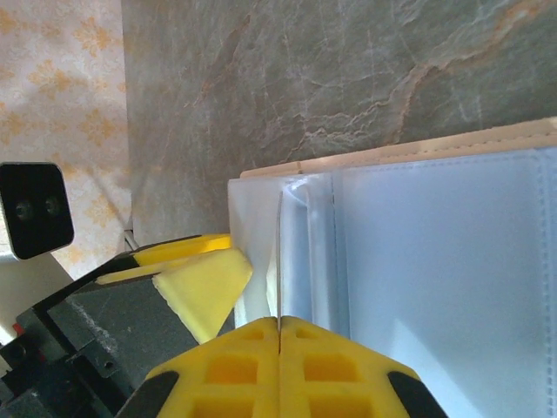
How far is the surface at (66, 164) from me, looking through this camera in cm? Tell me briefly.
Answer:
Around 55.0cm.
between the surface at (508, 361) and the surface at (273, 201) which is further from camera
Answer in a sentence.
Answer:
That's the surface at (273, 201).
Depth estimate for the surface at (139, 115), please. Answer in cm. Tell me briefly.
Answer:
Depth: 42.3cm.
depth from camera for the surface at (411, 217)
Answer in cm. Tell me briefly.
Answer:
Depth: 9.1cm.
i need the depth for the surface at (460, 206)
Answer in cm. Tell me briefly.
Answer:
Approximately 7.9cm.
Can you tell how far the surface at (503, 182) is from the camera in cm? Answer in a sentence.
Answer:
I'd estimate 7.1cm.
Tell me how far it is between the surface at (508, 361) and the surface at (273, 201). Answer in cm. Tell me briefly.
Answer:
9.4cm or so.
